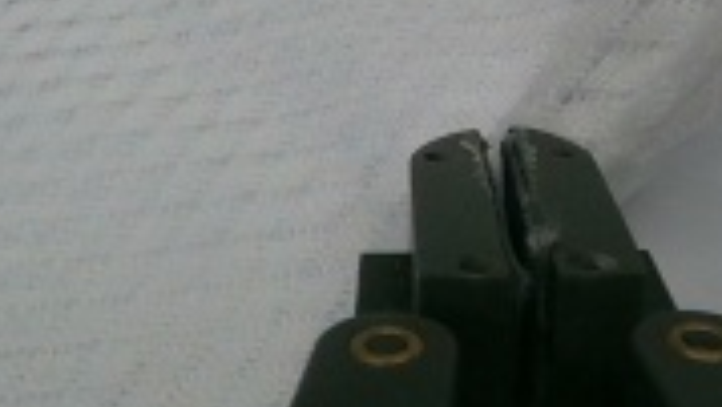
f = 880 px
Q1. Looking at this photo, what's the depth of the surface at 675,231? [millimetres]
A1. 110 millimetres

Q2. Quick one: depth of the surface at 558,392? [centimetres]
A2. 7.7 centimetres

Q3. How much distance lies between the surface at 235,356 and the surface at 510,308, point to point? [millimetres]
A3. 38 millimetres

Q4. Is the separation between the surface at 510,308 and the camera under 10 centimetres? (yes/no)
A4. yes

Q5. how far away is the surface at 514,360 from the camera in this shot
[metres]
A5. 0.079 metres

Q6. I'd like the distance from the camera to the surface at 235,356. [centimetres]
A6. 10.2 centimetres

